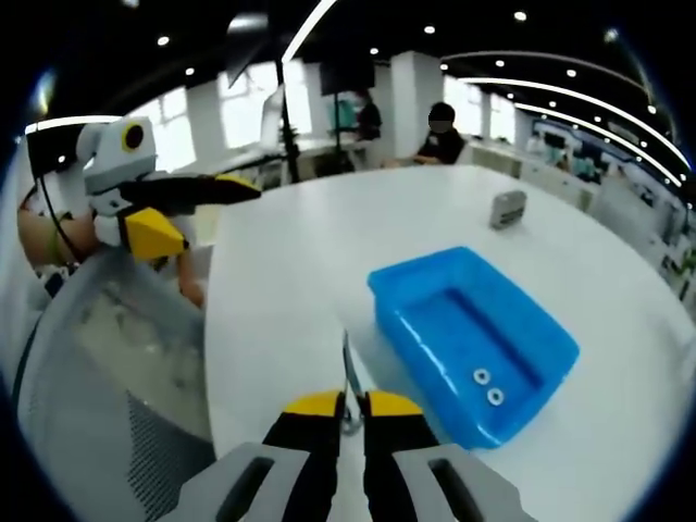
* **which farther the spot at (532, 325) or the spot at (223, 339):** the spot at (223, 339)
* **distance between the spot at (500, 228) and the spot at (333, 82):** 171 centimetres
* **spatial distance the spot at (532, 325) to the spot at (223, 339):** 30 centimetres
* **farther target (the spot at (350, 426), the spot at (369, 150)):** the spot at (369, 150)
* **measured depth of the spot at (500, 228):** 38 centimetres
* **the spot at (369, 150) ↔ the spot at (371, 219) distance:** 207 centimetres
